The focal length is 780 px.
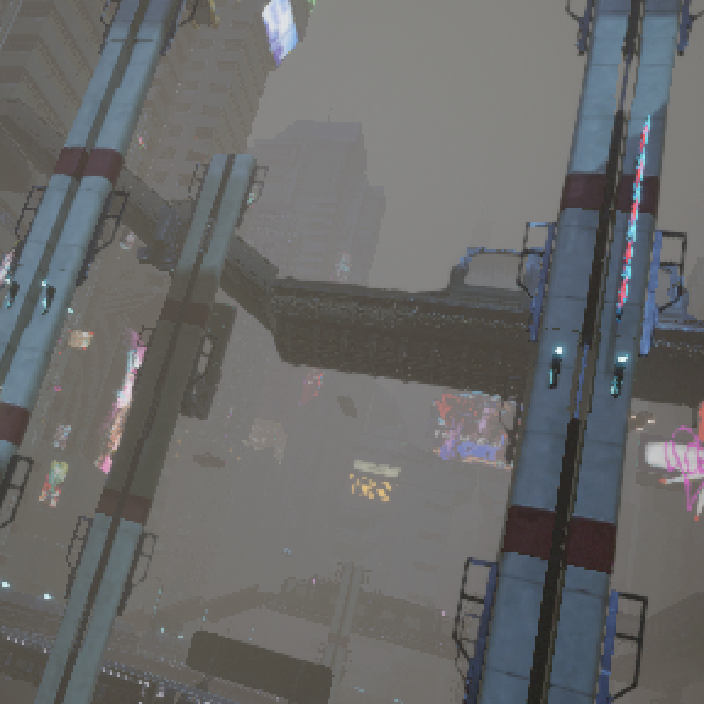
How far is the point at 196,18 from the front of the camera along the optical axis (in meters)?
46.8

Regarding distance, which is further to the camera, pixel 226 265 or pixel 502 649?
pixel 226 265

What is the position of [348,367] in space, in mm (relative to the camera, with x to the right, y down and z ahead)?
(-537, 834, 37054)

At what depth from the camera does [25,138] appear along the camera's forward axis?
42.1 metres

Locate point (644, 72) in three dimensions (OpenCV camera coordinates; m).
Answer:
(7.37, -7.35, 23.20)

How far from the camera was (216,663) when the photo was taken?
40180 millimetres

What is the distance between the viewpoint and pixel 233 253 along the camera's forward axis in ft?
122

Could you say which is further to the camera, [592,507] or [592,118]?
[592,118]

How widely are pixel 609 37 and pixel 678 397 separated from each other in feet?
56.4

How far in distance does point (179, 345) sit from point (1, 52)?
34.4 metres

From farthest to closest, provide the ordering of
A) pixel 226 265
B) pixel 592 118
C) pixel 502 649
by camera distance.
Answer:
pixel 226 265 > pixel 592 118 > pixel 502 649

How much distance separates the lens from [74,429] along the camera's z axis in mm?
70727

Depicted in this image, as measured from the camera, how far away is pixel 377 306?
3496cm

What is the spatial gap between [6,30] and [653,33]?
157 ft

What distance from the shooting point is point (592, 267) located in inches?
847

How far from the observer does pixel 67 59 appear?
190 ft

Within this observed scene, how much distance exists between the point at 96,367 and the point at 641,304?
61.8 meters

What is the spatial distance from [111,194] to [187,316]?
10486mm

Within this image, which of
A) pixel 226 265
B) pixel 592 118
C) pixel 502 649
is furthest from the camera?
pixel 226 265

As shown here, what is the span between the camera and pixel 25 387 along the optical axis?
2138cm

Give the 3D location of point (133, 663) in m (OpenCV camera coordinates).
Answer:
(-18.64, 26.37, 62.32)

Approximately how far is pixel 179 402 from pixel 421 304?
1104 centimetres
